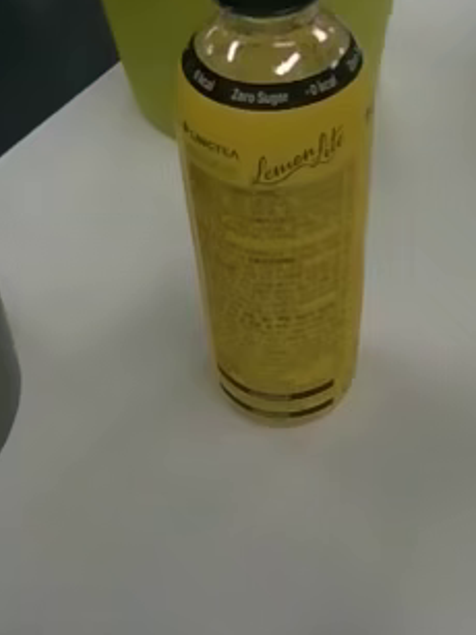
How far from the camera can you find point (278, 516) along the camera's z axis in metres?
0.322

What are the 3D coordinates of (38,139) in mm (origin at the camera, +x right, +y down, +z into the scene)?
(-121, -108, 500)

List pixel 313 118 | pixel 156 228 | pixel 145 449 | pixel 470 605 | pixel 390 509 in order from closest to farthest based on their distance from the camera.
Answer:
pixel 313 118, pixel 470 605, pixel 390 509, pixel 145 449, pixel 156 228

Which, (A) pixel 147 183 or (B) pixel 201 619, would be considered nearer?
(B) pixel 201 619

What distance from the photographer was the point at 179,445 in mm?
348

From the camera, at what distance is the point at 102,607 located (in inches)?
11.93

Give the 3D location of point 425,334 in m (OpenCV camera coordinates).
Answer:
(0.087, 0.008, 0.378)

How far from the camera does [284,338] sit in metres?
0.304

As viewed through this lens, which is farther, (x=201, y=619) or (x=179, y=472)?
(x=179, y=472)

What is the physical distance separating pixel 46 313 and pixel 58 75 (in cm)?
151.0

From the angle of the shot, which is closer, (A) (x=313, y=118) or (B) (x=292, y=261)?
(A) (x=313, y=118)

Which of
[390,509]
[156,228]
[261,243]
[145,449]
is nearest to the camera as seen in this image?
[261,243]

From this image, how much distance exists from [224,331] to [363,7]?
214 mm

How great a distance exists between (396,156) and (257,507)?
233mm

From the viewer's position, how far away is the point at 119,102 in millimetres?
520

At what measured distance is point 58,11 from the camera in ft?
6.446

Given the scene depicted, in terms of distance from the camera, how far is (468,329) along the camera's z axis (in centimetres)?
37.8

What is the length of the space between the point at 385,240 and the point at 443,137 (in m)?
0.094

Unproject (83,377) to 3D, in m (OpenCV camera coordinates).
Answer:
(-0.071, 0.028, 0.377)

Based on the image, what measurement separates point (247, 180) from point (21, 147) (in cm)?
29.0

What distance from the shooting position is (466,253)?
41.1 centimetres

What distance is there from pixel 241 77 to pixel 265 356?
117 mm

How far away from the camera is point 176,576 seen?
0.309 meters
